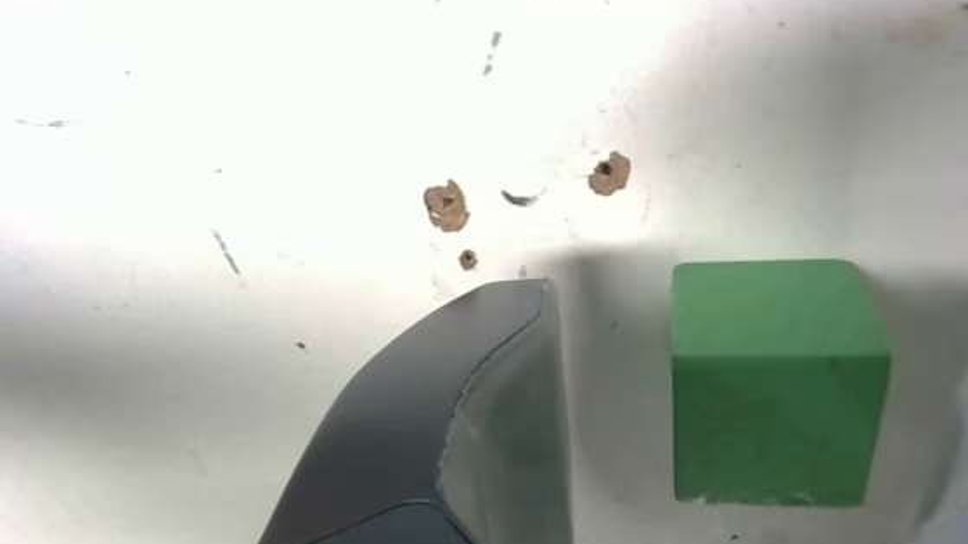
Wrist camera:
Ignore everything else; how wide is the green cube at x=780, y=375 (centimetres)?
3.9

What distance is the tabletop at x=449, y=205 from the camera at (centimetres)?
16.2

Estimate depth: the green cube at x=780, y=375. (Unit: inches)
4.9

